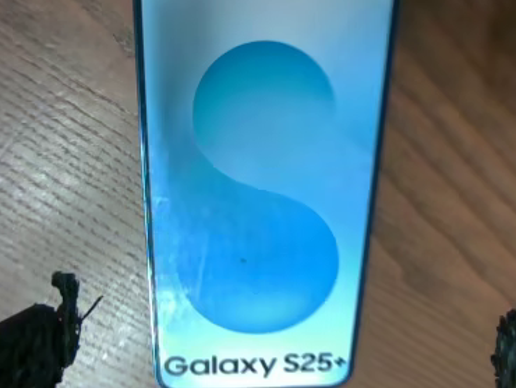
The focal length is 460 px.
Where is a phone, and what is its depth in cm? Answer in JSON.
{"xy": [267, 14], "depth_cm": 13.0}
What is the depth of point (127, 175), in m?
0.148
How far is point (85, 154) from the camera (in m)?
0.144
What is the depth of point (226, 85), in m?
0.135
